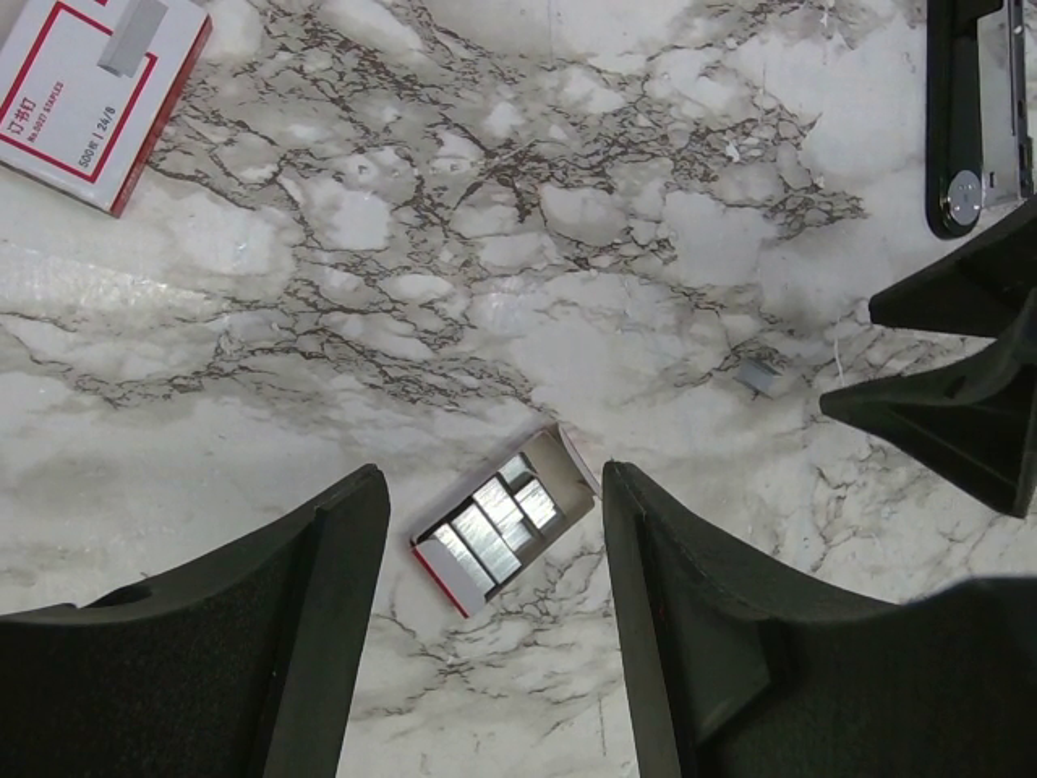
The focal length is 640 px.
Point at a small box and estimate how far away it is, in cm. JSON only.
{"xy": [503, 517], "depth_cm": 25.0}
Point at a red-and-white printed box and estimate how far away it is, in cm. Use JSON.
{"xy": [94, 72], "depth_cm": 18.2}
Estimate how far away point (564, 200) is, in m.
0.256
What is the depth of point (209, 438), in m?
0.213
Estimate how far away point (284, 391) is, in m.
0.221
